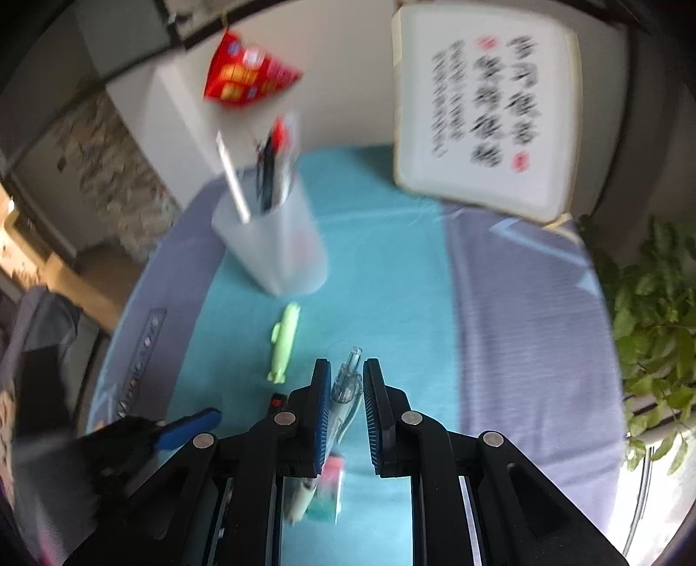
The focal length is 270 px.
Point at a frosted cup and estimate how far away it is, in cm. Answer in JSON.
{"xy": [279, 246], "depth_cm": 19.0}
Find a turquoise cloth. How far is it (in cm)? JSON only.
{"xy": [385, 297], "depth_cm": 22.0}
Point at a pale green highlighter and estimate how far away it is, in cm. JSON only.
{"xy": [283, 331], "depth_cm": 21.1}
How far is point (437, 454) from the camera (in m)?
0.061
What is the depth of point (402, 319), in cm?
20.6
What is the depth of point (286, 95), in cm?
47.2
